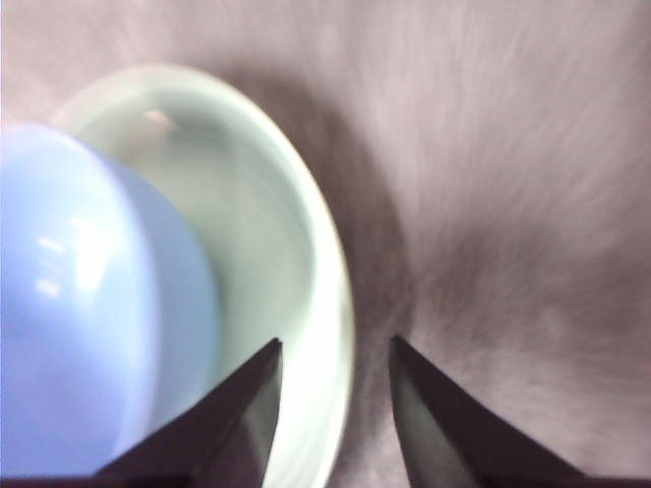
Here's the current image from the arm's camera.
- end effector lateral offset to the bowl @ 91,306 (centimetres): left by 10.2
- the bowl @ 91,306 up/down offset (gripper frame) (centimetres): down by 2.2
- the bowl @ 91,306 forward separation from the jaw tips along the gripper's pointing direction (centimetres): 6.6
